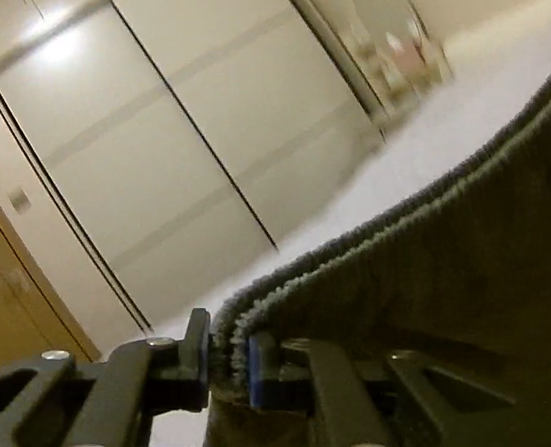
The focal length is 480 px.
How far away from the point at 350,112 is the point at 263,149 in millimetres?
530

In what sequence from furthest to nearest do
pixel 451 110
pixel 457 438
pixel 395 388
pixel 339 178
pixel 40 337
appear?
pixel 339 178, pixel 40 337, pixel 451 110, pixel 395 388, pixel 457 438

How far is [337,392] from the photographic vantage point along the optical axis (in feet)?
0.266

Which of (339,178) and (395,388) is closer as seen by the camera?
(395,388)

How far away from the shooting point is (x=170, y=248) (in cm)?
217.7

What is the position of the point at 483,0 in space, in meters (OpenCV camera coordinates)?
(0.793, -0.814, 1.522)

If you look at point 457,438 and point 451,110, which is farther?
point 451,110

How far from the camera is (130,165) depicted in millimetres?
2128

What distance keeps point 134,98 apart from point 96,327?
1.084 metres

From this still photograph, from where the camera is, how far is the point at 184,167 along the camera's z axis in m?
2.210

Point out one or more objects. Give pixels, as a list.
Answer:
- white bed [451, 104]

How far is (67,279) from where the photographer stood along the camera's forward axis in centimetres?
198.6

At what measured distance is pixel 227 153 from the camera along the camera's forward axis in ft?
7.435

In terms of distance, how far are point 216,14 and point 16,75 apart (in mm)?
1048

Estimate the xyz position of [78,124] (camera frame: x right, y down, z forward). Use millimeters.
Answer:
(-906, -457, 2052)

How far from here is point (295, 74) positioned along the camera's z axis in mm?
2384

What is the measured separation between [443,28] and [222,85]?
3.564ft

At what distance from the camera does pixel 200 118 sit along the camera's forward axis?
2229 mm
